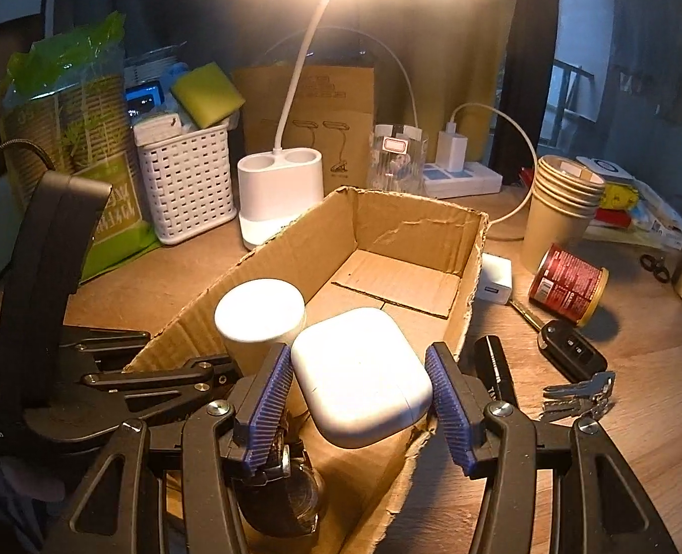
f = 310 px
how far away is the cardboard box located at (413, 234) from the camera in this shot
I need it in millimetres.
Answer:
around 267 millimetres
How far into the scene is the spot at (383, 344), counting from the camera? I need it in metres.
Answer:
around 0.110 metres
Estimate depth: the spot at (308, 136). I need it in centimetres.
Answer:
around 33.2 centimetres
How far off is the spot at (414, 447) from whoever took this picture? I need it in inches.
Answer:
around 3.8 inches
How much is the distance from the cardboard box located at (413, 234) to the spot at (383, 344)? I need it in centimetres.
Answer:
around 17.5 centimetres
